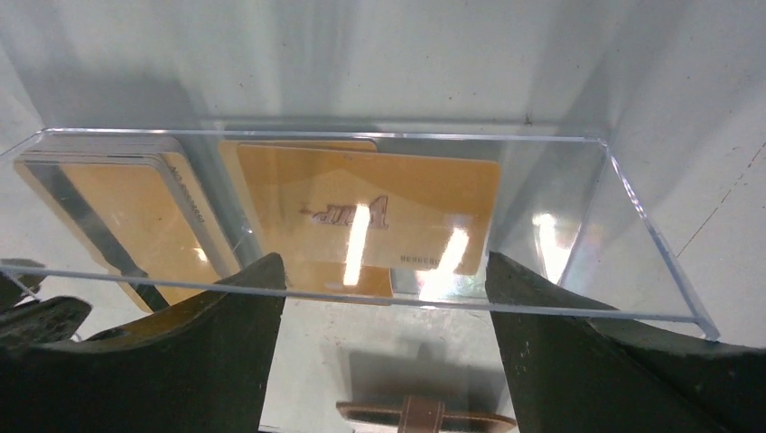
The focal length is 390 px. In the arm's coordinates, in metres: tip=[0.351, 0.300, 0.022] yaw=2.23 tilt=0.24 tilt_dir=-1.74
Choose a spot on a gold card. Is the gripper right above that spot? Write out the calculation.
Gold card: at (415, 200)
Going straight down, the gripper lands at: (386, 254)
Error right in the image ≈ 0.010 m
Error up in the image ≈ 0.026 m
Image right, in the arm's axes = (cos(yaw), sin(yaw)) = (cos(2.23), sin(2.23)) = (-0.612, 0.790)
Image up, in the arm's axes = (-sin(yaw), cos(yaw)) = (-0.790, -0.612)
Move = error right × image right + error up × image up = 0.010 × (-0.612, 0.790) + 0.026 × (-0.790, -0.612) = (-0.027, -0.008) m
Target = tip + move = (0.351, 0.300) + (-0.027, -0.008) = (0.324, 0.292) m
Distance to move = √((-0.027)² + (-0.008)²) = 0.028 m
Lined up (within 0.02 m)? 0.028 ≥ 0.02, so no
